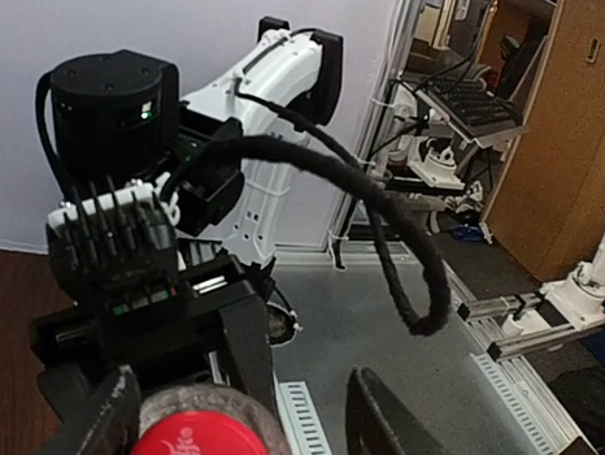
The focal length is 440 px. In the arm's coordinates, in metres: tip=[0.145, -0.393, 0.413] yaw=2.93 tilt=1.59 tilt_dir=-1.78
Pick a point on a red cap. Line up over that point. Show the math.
Red cap: at (194, 436)
Spot straight below the gripper: below the picture
Offset right in the picture ≈ -0.011 m
Offset up in the picture ≈ -0.019 m (measured parallel to the ground, though from here the point appears above the landing spot)
Picture right, in the arm's axes = (cos(yaw), sin(yaw)) = (cos(2.93), sin(2.93)) = (-0.978, 0.210)
Picture up, in the arm's axes = (-sin(yaw), cos(yaw)) = (-0.210, -0.978)
Move = offset right · picture right + offset up · picture up = -0.011 · (-0.978, 0.210) + (-0.019) · (-0.210, -0.978) = (0.015, 0.016) m
Target = tip + move = (0.145, -0.393) + (0.015, 0.016) = (0.160, -0.377) m
Distance to move = √(0.015² + 0.016²) = 0.022 m
Already lined up (within 0.02 m)? 0.022 ≥ 0.02, so no
